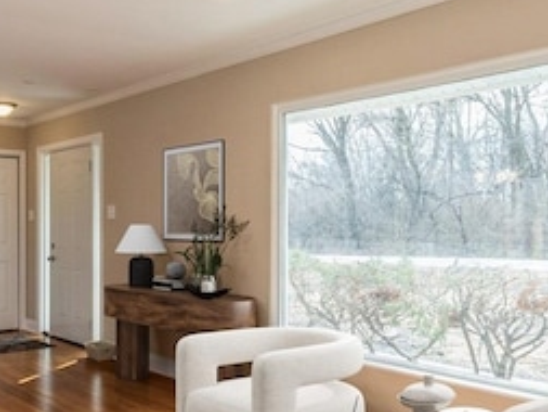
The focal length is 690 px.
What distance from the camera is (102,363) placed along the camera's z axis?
6.04 m

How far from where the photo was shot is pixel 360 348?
384cm

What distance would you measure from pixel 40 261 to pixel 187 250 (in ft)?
9.11

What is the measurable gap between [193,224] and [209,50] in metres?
1.31

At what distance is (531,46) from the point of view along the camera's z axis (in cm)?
378

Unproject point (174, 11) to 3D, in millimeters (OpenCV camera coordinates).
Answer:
(-615, -1146, 4263)

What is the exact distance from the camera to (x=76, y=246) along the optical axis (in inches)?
275

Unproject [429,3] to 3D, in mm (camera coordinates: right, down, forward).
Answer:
(787, -1071, 4195)

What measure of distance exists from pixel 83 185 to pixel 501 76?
4.25 meters

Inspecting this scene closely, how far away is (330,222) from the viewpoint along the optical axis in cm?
480

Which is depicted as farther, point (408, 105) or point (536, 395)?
point (408, 105)

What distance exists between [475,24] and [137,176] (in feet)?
10.3

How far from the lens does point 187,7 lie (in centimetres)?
420

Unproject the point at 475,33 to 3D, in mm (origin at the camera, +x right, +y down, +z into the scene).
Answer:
(975, -857, 4011)

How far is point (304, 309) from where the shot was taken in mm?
4875

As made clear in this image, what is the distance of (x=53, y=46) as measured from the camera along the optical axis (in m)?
4.79

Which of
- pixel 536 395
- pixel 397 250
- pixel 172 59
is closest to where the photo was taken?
pixel 536 395

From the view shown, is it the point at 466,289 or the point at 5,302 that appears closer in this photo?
the point at 466,289

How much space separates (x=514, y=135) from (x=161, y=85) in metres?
2.96

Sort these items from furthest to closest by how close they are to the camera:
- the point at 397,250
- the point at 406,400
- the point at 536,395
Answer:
the point at 397,250 → the point at 536,395 → the point at 406,400

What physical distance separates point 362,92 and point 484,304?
142 centimetres

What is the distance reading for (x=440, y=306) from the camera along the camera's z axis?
13.9 feet
